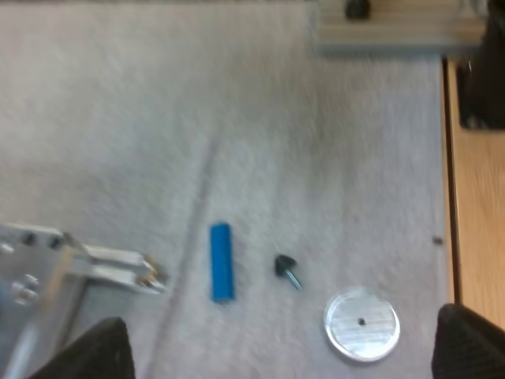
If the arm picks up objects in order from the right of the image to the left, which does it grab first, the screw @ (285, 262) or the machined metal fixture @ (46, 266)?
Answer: the screw
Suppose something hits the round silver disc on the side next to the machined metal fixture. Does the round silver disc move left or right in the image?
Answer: right
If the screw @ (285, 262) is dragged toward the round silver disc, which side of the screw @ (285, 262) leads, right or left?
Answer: right
